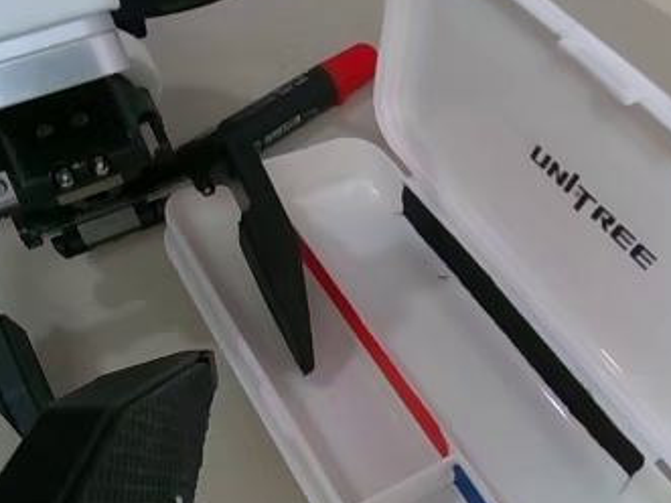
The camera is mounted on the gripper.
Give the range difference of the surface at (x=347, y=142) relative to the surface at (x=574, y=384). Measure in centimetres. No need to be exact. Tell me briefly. Around 7 centimeters deeper.
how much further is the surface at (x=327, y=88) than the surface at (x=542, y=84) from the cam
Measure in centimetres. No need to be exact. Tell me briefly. 12 centimeters, approximately.
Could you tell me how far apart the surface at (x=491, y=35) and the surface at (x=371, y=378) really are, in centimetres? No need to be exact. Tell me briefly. It comes to 11 centimeters.
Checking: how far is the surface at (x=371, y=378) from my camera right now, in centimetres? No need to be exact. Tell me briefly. Its depth is about 26 centimeters.
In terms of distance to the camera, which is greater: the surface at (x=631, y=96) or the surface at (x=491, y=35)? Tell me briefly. I think the surface at (x=491, y=35).
